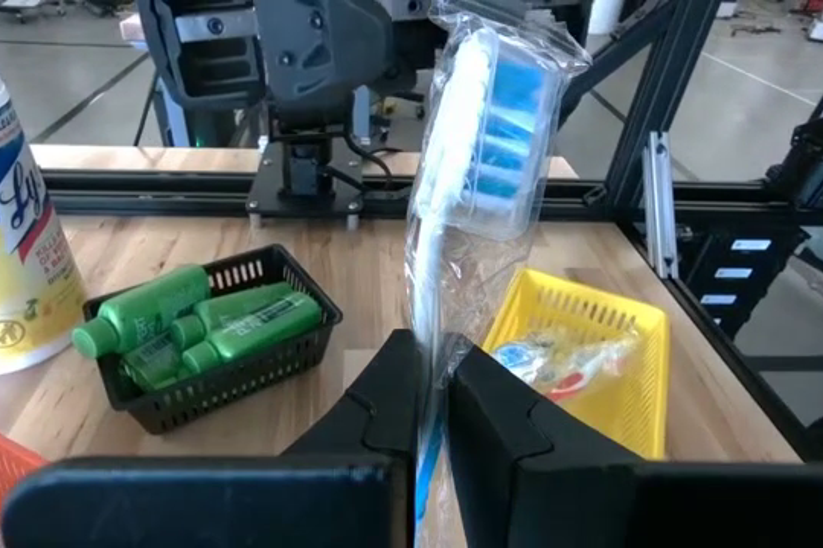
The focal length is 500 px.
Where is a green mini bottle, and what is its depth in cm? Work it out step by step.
Position in the image: (137, 314)
Endpoints: (75, 346), (207, 280)
Apparent size = sqrt((207 - 75)^2 + (346 - 280)^2) = 148 px
True size ≈ 9.6 cm
Distance from the camera = focal length * true size / apparent size = 500 * 9.6 / 148 = 32.4 cm
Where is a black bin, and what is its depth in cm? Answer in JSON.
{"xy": [163, 408], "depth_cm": 31.0}
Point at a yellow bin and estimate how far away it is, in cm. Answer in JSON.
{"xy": [550, 302], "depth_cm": 39.9}
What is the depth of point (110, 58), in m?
3.926
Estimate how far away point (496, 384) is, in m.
0.079
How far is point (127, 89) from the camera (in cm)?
336.0
